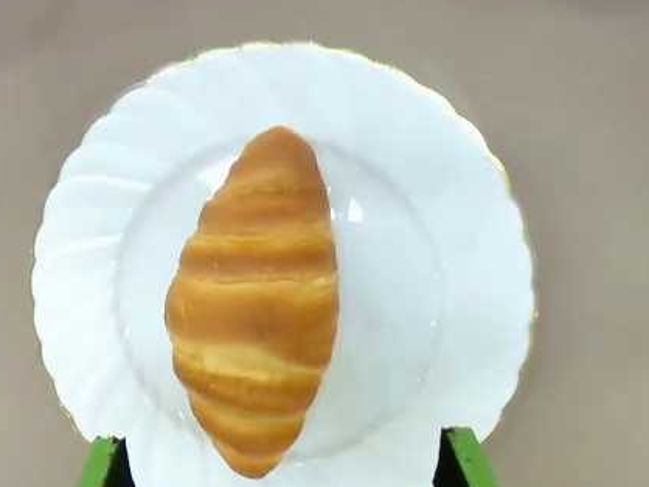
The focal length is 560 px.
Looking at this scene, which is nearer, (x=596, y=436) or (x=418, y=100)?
(x=418, y=100)

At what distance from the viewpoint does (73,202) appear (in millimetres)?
228

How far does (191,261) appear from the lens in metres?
0.21

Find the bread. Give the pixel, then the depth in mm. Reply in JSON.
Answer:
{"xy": [253, 300], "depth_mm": 201}

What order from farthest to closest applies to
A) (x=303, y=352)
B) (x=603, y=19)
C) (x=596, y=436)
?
(x=596, y=436) > (x=603, y=19) > (x=303, y=352)

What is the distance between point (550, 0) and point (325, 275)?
0.16 m

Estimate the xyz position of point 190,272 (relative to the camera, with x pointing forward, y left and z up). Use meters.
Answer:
(0.210, 0.051, -0.011)

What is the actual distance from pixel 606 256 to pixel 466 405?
0.315 ft

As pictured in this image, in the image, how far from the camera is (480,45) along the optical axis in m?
0.23

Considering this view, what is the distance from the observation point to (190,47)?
0.23 metres

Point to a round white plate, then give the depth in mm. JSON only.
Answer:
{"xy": [443, 189], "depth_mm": 228}

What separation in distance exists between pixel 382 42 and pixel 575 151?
0.10m

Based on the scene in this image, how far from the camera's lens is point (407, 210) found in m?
0.23

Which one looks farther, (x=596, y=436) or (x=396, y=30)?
(x=596, y=436)

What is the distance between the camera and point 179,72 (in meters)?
0.22

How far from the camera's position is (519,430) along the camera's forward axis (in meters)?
0.25

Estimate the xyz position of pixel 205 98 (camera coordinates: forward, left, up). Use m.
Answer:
(0.224, 0.048, 0.061)

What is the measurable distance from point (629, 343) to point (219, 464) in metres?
0.21

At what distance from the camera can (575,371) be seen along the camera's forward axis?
24.9cm
